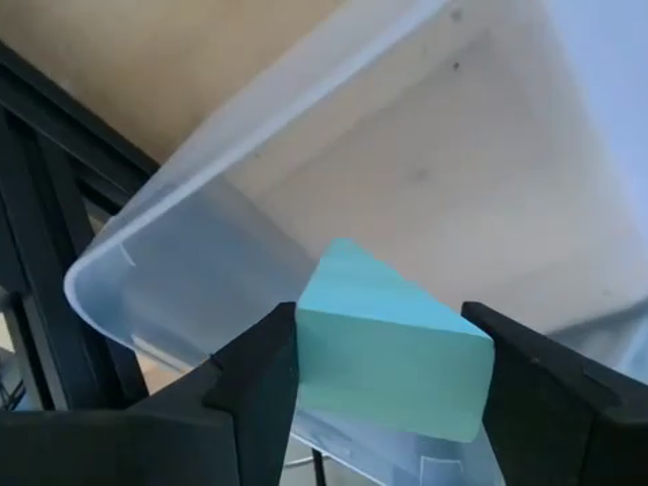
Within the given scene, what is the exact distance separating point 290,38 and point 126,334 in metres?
0.09

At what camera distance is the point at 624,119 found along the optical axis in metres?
0.13

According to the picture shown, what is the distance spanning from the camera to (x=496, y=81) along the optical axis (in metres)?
0.13

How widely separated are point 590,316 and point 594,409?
172 mm

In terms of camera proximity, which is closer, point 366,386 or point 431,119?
point 366,386

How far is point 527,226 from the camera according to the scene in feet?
0.54

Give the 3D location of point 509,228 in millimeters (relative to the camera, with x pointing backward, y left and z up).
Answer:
(-167, -72, 5)

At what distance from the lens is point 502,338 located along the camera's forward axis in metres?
0.08

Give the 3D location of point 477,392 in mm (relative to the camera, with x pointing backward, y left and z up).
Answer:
(-84, -30, -29)

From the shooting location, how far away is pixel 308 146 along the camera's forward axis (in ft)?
0.48

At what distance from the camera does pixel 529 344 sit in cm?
7.7

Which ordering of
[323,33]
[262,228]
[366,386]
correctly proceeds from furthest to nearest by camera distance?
[262,228]
[323,33]
[366,386]

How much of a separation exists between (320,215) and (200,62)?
0.07 m

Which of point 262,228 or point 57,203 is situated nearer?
point 57,203

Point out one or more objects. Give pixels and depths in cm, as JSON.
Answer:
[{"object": "mint-green block", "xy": [388, 343], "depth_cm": 8.7}]

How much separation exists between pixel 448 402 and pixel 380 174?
3.41 inches

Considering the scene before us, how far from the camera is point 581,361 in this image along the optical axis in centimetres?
6.9

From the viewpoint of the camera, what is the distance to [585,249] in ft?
0.56
